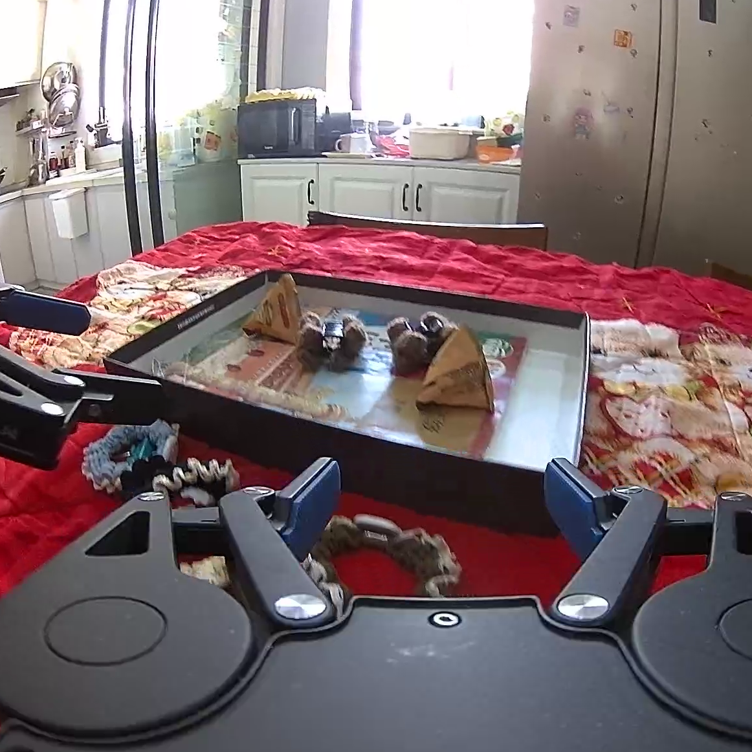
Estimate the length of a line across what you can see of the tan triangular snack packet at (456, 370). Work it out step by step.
Physical span ≈ 5.2 cm
Edge pixels: (454, 405), (459, 325)
Apparent span = √((459 − 454)² + (405 − 325)²) = 80 px
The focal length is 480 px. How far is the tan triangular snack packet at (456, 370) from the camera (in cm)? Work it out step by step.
Distance = focal length × physical span / apparent span = 480 × 5.2 / 80 = 31.2 cm
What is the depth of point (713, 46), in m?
1.052
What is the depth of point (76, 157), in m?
2.669
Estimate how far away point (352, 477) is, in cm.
24.5
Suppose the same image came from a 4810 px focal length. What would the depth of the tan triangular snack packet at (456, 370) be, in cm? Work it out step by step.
Distance = focal length × physical span / apparent span = 4810 × 5.2 / 80 = 312.6 cm
